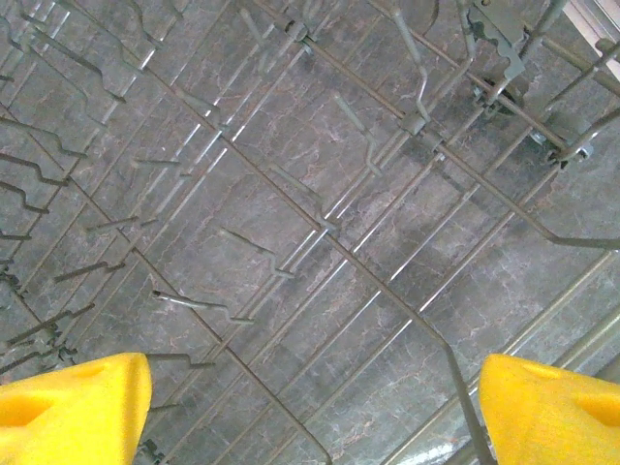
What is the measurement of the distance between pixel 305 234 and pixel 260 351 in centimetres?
9.8

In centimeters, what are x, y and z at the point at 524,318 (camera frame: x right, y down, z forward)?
(14.0, 5.9, 24.9)

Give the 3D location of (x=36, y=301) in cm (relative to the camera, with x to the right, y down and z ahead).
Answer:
(-26.4, 6.9, 35.7)

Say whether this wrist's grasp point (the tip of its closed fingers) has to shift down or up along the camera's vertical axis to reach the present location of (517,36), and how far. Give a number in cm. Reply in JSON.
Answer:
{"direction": "up", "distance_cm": 12.8}

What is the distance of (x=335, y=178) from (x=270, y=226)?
0.063m

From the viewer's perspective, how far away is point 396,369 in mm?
270

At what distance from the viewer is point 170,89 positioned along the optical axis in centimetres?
32.1

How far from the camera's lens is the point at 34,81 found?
0.361 meters

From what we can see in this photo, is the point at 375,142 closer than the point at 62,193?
Yes

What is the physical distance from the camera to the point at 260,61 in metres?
0.300

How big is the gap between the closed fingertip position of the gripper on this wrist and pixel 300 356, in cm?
20.5

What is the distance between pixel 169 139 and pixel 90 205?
10.0 cm

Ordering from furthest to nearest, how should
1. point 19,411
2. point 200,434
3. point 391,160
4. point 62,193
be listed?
point 62,193 > point 200,434 > point 391,160 > point 19,411

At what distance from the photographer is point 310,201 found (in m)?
0.289

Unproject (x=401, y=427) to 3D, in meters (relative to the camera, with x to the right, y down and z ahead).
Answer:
(0.062, 0.141, 0.268)

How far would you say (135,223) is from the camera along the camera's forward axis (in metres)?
0.330

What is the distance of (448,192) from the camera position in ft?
0.863

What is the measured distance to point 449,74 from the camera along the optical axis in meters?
0.263

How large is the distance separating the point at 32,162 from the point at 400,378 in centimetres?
38.4

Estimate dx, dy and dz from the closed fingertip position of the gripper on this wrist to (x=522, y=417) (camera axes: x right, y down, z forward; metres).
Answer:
(0.041, 0.002, -0.018)

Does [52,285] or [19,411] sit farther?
[52,285]

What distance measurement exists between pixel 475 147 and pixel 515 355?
14.2cm

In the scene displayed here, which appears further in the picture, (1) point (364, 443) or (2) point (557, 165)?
(1) point (364, 443)

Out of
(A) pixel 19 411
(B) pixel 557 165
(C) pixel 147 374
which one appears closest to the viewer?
(A) pixel 19 411

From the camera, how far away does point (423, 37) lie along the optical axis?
0.855 feet

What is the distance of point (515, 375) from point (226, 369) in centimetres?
26.7

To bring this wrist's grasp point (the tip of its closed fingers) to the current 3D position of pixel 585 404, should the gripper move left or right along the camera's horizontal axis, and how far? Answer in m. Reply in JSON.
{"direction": "right", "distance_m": 0.050}
